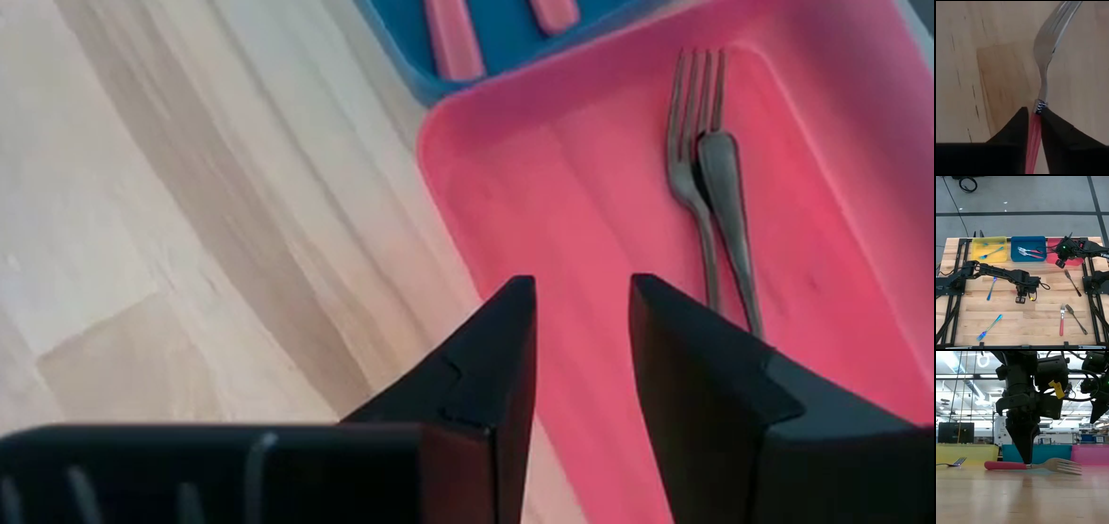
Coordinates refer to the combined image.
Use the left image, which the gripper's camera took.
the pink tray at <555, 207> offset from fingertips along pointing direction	0.15 m
